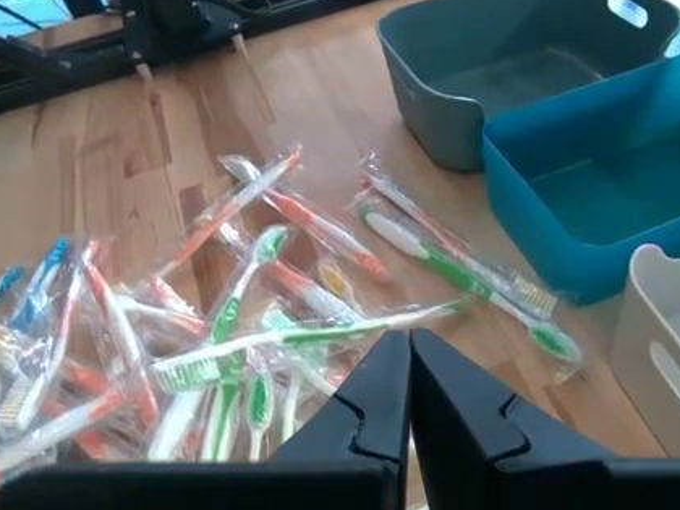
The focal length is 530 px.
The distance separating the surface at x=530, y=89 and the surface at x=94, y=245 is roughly 38.4cm.
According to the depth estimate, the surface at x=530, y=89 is 45.5cm from the camera.
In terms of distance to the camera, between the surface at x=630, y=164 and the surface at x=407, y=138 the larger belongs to the surface at x=407, y=138.
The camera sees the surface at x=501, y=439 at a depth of 6.1cm.
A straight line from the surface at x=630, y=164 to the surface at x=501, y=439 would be 38.7cm long.
